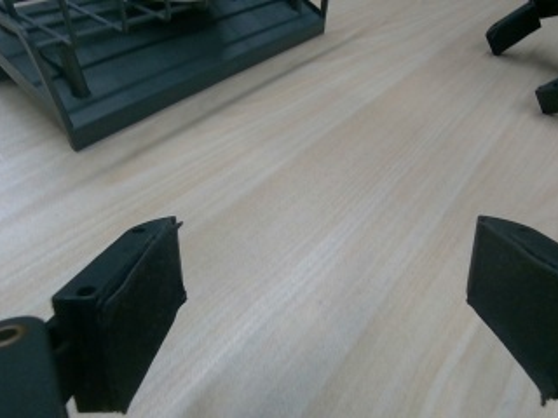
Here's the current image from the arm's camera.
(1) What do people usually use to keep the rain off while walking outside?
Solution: An umbrella or raincoat
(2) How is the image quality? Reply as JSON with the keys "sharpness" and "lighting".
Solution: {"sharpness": "slightly soft", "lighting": "fairly even"}
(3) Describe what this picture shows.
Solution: A close view of a light wood-grain surface with two black gripper fingers at the lower edges, a dark rack with a tray at the upper left, and some black parts at the upper right.
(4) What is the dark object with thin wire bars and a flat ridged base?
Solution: It looks like a dish rack with a drip tray.
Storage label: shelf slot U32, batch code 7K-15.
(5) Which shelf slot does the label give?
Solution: U32
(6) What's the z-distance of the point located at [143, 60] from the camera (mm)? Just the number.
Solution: 229
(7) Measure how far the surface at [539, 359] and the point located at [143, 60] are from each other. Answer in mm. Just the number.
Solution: 237
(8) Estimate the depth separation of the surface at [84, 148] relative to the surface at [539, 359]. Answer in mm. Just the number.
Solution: 130
